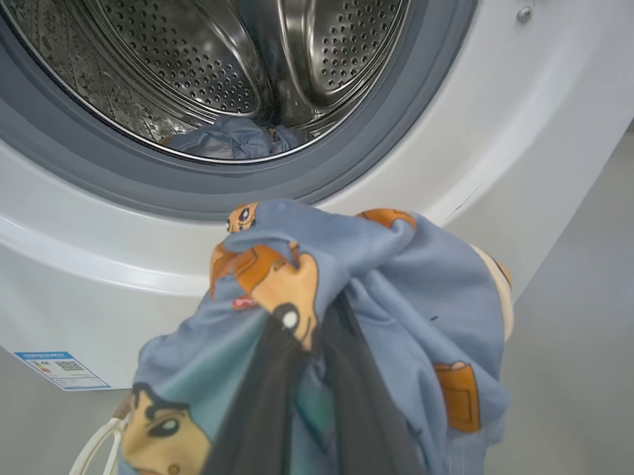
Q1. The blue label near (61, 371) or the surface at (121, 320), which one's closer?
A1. The surface at (121, 320)

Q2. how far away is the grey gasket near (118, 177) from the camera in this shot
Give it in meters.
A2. 0.234m

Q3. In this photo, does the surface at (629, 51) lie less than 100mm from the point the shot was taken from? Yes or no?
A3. No

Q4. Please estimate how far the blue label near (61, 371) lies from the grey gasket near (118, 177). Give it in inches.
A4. 12.3in

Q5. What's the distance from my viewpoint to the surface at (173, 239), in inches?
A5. 11.0in

